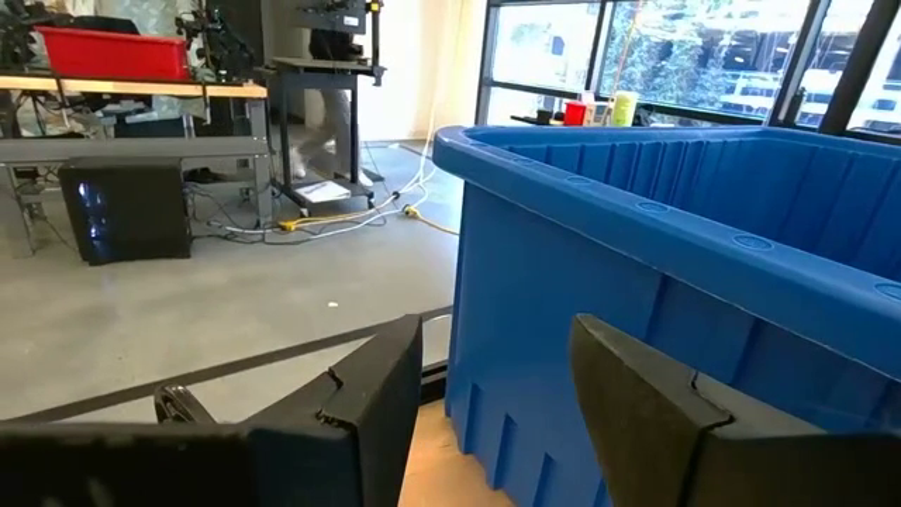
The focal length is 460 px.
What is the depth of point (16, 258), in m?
2.21
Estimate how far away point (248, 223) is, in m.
2.81
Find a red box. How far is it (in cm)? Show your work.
Position in the image: (89, 54)
Endpoints: (111, 78), (113, 33)
Size in pixels = √((113 − 111)² + (78 − 33)²) = 45 px
True size ≈ 20.4 cm
Distance = focal length × true size ÷ size in pixels = 460 × 20.4 ÷ 45 = 208.5 cm
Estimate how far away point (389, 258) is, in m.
2.63
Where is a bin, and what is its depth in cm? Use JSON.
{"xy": [708, 234], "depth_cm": 12.3}
